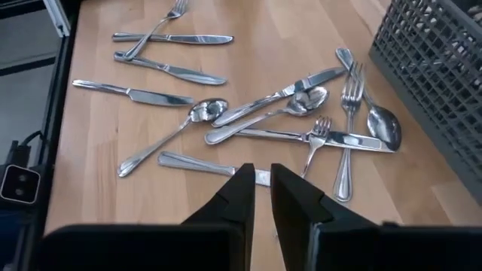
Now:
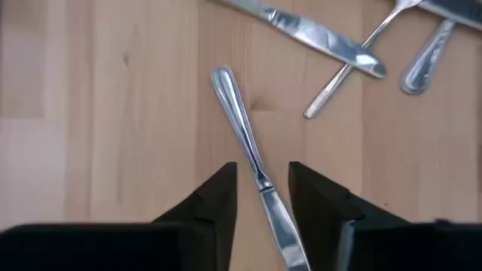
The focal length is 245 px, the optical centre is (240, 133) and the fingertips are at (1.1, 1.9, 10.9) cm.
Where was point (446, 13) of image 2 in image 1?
[343, 145]
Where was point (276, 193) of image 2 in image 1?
out of view
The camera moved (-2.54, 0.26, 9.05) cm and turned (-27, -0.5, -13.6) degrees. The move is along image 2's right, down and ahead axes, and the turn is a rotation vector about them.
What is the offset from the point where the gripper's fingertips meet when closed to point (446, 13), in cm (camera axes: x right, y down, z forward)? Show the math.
In image 1: (343, 145)
Lens distortion: small
With the camera's turn undone = (343, 145) rotated by (27, 0.5, 13.6) degrees = (361, 52)
Disparity in x = 361 - 446 = -85 px
Pixels from centre = 361 - 240 = 121 px
Depth = (focal length × move right - pixels from centre × move ahead) / disparity = (245 × (-2.54) - 121 × 9.05) / (-85) = (-622.3 - 1095.05) / (-85) = -1717.35 / (-85) = 20.2 cm
Right of the camera ≈ 17.2 cm
Down from the camera ≈ -10.0 cm
Offset = (right, down, depth) - fingertips = (17.2, -10.0, 20.2) - (1.1, 1.9, 10.9) = (16.1, -11.9, 9.3) cm
Would the fingertips close on that exact spot? no
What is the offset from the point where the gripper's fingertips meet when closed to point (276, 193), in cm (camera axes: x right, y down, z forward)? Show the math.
In image 1: out of view, so can't triangulate
Depth ≈ 20.5 cm
Right of the camera = (x - centre x) × depth / focal length = (276 - 240) × 20.5 / 245 = 3.0 cm
Down from the camera = (y - centre y) × depth / focal length = (193 - 133) × 20.5 / 245 = 5.0 cm
Offset = (right, down, depth) - fingertips = (3.0, 5.0, 20.5) - (1.1, 1.9, 10.9) = (1.9, 3.1, 9.6) cm
Would the fingertips close on that exact spot? no
